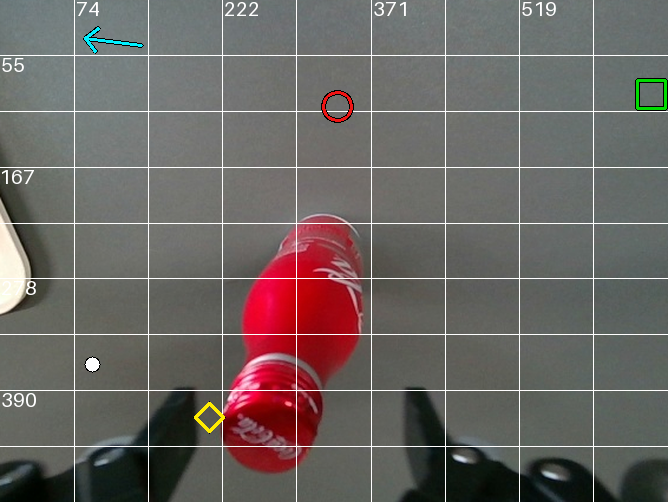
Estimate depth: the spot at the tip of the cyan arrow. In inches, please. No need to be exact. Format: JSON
{"result_in": 11}
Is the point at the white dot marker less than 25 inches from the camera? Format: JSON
{"result": true}
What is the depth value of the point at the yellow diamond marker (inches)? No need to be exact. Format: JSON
{"result_in": 13}
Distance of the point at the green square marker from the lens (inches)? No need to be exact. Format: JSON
{"result_in": 11}
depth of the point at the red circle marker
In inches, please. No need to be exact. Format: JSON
{"result_in": 11}
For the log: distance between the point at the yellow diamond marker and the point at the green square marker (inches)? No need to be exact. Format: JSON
{"result_in": 14}
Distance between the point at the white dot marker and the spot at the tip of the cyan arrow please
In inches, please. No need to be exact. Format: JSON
{"result_in": 9}
